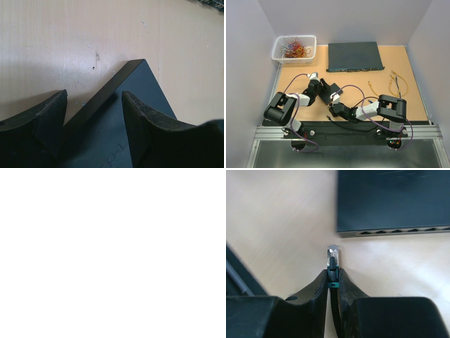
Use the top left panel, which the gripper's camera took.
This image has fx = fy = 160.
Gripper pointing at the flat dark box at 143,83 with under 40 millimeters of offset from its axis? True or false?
false
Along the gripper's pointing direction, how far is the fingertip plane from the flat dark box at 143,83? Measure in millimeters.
around 30 millimeters
